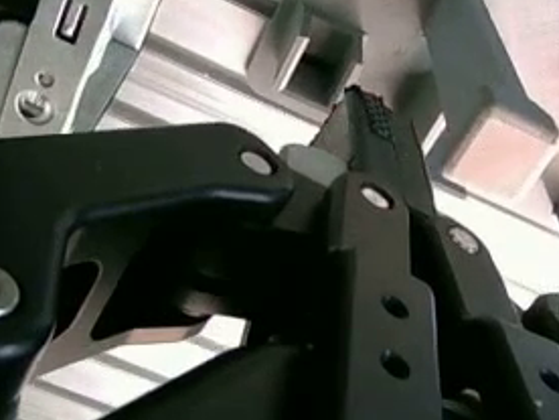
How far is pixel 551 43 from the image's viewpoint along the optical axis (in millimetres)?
358

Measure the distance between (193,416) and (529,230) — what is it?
14.55 inches

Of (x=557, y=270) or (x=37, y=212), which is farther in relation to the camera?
(x=557, y=270)

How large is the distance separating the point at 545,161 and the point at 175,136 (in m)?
0.15

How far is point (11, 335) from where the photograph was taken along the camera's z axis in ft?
0.25

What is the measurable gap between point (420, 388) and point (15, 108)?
0.16m

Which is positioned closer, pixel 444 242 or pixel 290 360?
pixel 290 360

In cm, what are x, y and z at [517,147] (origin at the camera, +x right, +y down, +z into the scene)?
(7.0, -1.8, 23.3)

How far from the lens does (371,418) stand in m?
0.08

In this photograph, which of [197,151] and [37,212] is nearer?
[37,212]

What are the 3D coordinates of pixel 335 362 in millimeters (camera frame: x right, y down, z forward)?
(6, 16, 85)

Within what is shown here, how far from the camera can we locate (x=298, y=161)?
136 mm

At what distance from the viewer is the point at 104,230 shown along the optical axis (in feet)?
0.32

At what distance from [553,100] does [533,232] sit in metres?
0.08

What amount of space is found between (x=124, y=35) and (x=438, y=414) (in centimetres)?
30.9

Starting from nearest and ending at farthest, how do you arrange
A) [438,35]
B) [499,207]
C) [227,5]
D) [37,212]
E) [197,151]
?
1. [37,212]
2. [197,151]
3. [438,35]
4. [227,5]
5. [499,207]

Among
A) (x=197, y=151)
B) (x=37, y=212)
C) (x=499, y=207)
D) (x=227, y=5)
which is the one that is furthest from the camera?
(x=499, y=207)

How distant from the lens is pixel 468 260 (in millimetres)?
123

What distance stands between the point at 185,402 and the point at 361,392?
18 millimetres

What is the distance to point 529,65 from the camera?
364 millimetres

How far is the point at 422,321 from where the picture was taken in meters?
0.10

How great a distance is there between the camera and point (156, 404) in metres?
0.08

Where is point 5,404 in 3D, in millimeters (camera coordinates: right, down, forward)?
(-26, 19, 78)
